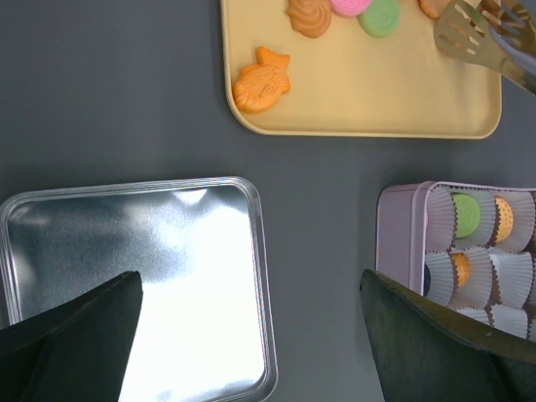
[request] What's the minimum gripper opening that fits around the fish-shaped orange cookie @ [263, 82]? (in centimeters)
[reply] 3.8 centimeters
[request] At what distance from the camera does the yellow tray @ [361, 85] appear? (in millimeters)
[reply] 348 millimeters
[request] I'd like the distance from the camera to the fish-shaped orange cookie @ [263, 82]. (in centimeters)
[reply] 29.3 centimeters
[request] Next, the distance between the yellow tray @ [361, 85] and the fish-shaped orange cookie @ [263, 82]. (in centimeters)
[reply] 10.8 centimeters
